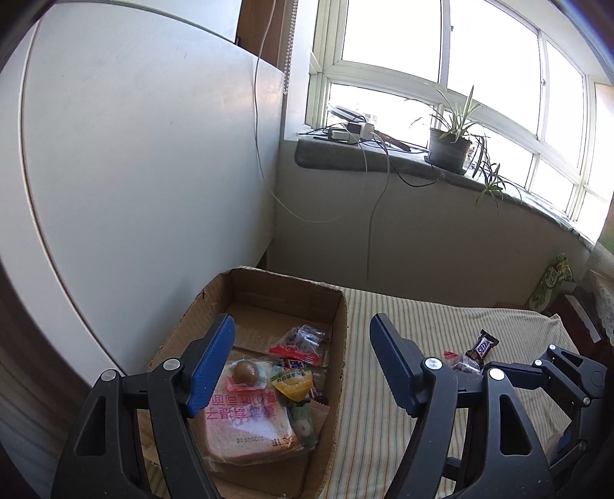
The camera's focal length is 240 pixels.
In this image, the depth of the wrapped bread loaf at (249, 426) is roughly 6.2 in.
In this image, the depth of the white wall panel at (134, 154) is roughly 6.3 in.
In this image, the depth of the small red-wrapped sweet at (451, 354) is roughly 10.4 in.
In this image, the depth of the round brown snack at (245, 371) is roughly 7.8 in.
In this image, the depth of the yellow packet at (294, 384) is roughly 7.7 in.
